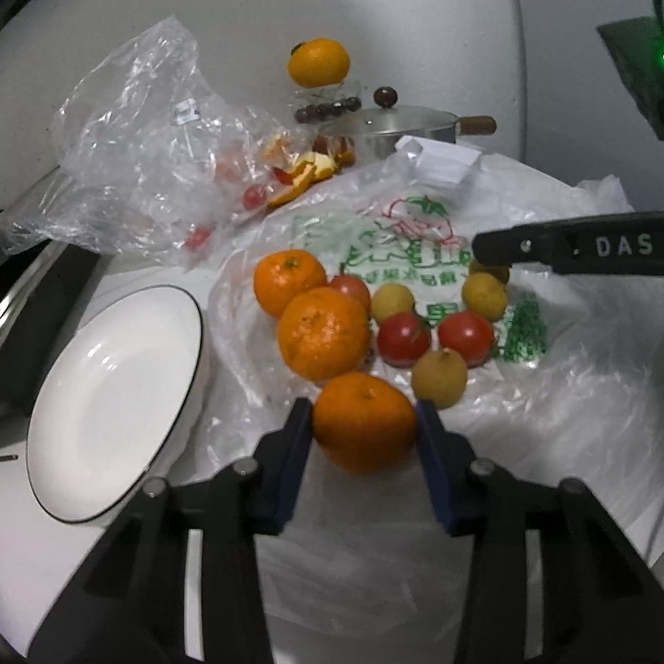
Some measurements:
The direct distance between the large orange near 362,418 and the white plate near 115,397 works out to 180 millimetres.
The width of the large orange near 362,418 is 37 millimetres.
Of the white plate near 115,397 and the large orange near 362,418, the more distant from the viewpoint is the white plate.
